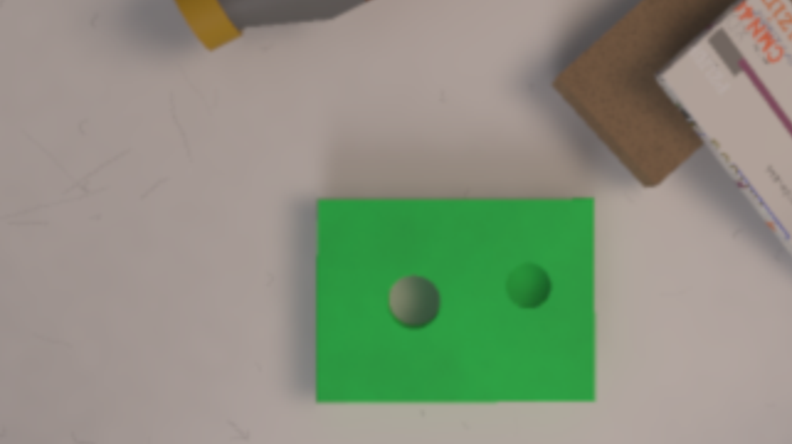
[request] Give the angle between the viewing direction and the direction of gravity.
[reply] 4 degrees.
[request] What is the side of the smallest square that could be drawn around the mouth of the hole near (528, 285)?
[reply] 2 cm.
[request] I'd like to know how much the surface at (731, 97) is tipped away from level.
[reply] 12 degrees.
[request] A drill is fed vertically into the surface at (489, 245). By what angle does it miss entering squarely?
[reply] 0 degrees.
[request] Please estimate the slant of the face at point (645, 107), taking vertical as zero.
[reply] 90 degrees.
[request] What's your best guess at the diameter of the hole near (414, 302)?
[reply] 2 cm.
